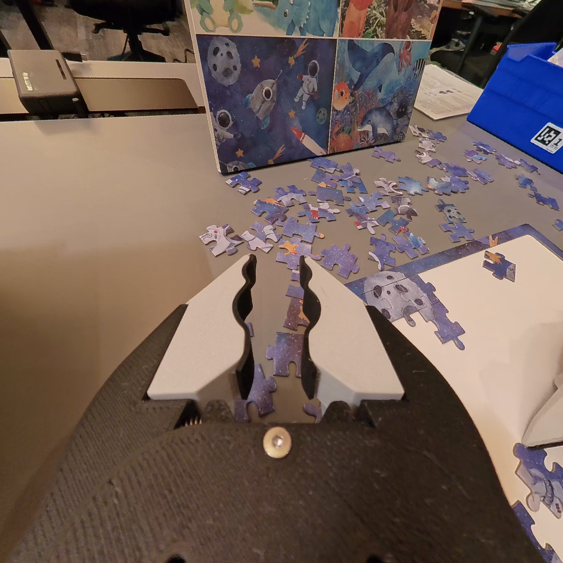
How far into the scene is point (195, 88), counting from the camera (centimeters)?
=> 37.3 centimeters.
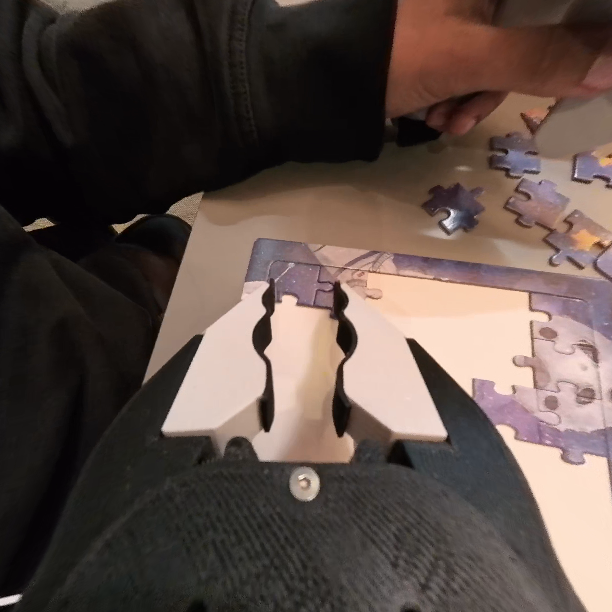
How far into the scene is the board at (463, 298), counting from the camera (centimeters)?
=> 15.4 centimeters.
